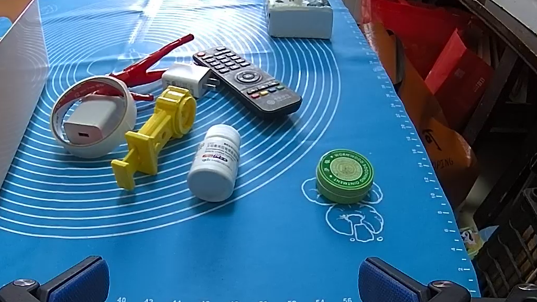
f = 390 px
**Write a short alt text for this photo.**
Assorted small household items lie on a blue mat with white curved lines, seen from above a gripper.

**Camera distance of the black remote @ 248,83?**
41.0cm

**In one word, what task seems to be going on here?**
Sorting

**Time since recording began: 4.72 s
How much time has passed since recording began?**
4.72 s

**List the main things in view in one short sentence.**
There is a roll of tape, a yellow plastic tool, a red-handled tool, white chargers, a black remote, a white bottle, a round green tin and a white box on a blue mat.

